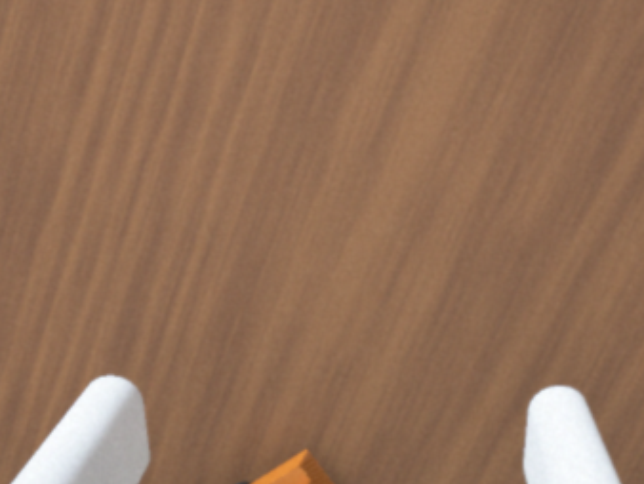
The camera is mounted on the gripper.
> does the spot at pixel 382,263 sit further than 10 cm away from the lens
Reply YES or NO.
YES
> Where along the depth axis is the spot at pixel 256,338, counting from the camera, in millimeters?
The spot at pixel 256,338 sits about 142 mm away.
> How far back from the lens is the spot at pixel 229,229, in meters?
The depth is 0.138 m.
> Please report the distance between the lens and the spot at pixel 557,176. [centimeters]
Estimated at 12.3 cm.
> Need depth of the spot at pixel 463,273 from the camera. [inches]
I'd say 5.1 in.
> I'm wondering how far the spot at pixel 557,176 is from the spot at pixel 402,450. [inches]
Looks like 2.4 in.
